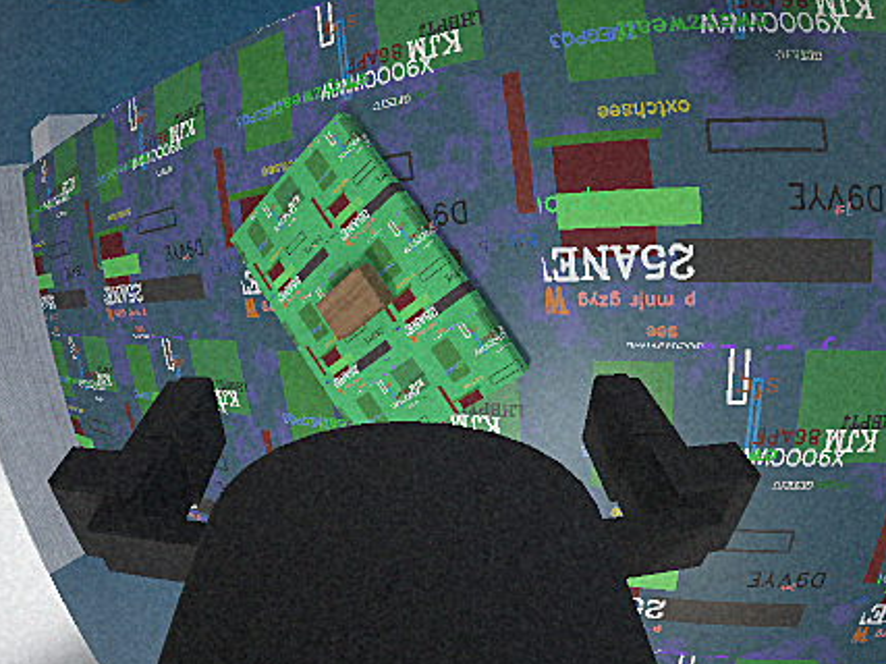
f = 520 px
Relative to where the jaws point in the wrist view, the spot at pixel (x=376, y=148) is 3.8 cm up.
The gap from the gripper tips to the spot at pixel (x=326, y=36) is around 30.8 cm.
To grasp the block at (x=355, y=301), the jaws have to slide left.
